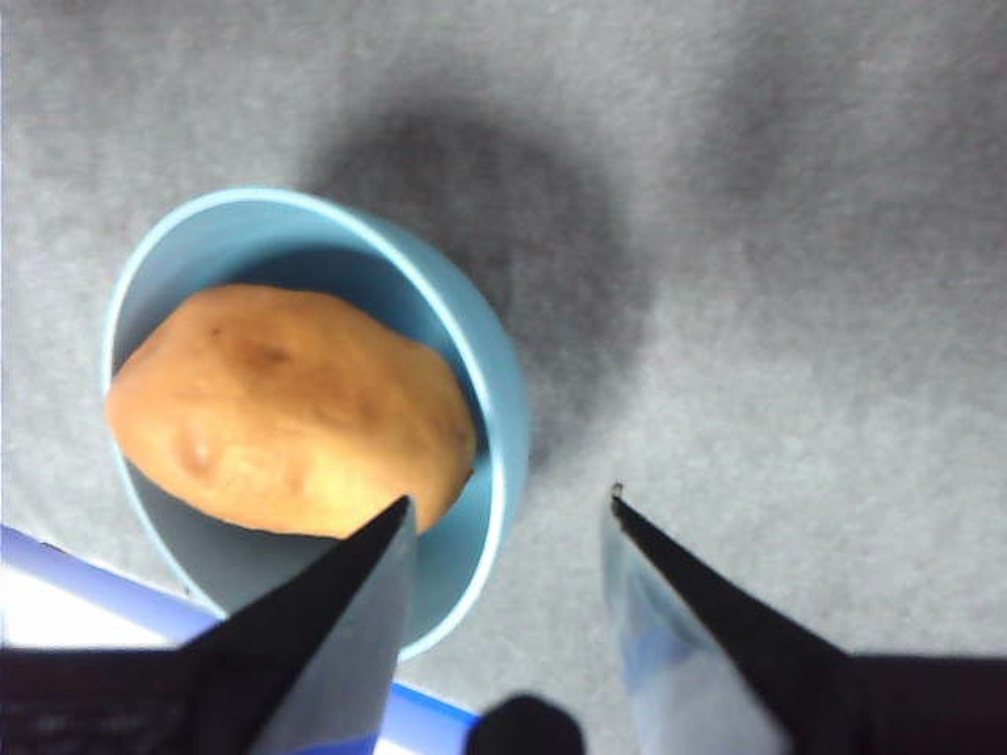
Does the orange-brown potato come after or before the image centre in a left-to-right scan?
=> before
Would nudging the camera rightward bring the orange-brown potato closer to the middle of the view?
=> no
